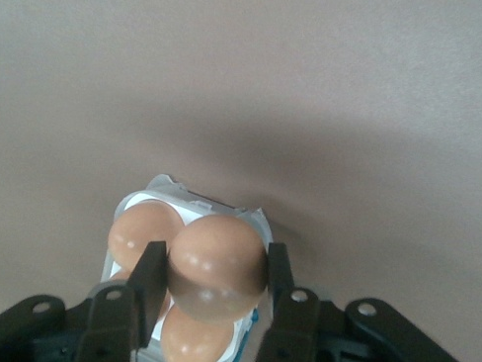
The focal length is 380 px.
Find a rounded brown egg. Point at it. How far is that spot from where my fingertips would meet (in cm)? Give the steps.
Where the fingertips would meet: at (219, 267), depth ~ 16.4 cm
Rounded brown egg: at (150, 220), depth ~ 22.6 cm
Forward = object depth - fingertip depth = 22.6 - 16.4 = 6.2 cm
Right of the fingertips ~ -4.5 cm
Down from the fingertips ~ -0.5 cm
Straight-line distance = sqrt(forward**2 + right**2 + down**2) = sqrt(6.2**2 + (-4.5)**2 + (-0.5)**2) = 7.7 cm
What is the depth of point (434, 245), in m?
0.23
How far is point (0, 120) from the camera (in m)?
0.32
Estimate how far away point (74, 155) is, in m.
0.30
